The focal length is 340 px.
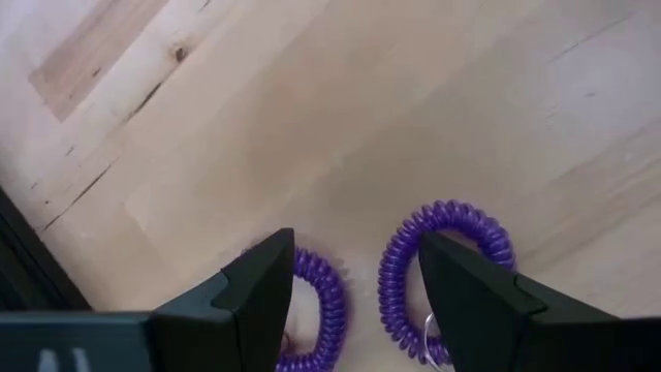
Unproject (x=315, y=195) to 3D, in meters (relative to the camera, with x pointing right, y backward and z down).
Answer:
(-0.007, -0.130, 0.002)

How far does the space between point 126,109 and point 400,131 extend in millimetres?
117

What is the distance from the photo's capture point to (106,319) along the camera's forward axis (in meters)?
0.034

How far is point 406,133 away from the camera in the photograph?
0.119 metres

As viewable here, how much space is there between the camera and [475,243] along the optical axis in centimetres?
11.4

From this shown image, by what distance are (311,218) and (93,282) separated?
0.119 m

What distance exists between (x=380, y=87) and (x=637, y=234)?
9.7 centimetres

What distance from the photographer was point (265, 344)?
0.247ft

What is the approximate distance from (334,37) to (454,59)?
4.3cm

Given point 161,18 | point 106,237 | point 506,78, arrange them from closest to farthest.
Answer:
point 506,78
point 161,18
point 106,237

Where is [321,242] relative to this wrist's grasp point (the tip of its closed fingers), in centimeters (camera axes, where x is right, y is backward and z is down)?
(-1.5, -2.3, 0.2)

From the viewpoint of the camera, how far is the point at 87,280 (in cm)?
16.3

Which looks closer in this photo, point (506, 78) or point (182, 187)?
point (506, 78)

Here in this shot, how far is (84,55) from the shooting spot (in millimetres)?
145

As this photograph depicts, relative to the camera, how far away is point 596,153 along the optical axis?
0.349ft

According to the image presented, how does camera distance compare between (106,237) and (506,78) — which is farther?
(106,237)

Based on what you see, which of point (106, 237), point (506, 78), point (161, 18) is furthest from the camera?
point (106, 237)

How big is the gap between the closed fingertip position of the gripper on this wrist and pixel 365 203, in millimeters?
22

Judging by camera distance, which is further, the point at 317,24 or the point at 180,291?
the point at 180,291

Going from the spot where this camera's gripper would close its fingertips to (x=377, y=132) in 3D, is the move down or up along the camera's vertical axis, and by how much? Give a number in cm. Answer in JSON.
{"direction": "up", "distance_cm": 4.0}

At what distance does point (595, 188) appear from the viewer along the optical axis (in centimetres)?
10.8

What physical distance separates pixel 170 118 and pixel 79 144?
0.051 meters

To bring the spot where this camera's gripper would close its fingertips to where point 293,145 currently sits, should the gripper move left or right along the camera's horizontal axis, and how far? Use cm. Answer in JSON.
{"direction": "left", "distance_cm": 2.5}

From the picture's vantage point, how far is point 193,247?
0.480ft

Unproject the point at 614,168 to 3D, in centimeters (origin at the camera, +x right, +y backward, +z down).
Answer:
(9.0, -10.6, -0.7)

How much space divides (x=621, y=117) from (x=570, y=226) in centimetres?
3.7

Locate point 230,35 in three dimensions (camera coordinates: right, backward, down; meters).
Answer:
(-0.040, -0.128, -0.059)
